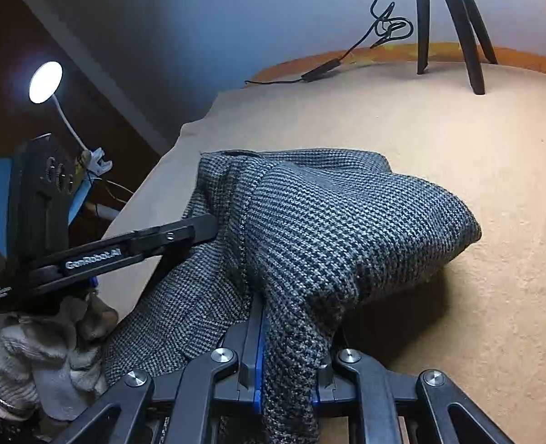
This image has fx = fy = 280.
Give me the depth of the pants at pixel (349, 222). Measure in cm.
Around 10.0 cm.
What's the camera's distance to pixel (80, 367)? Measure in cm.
I'd say 14.7 cm.
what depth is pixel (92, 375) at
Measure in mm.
I'd say 151 mm.
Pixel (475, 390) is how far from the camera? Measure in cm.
9.4 cm.
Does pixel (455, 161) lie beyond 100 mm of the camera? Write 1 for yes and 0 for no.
1
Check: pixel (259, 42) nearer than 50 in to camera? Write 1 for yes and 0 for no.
1
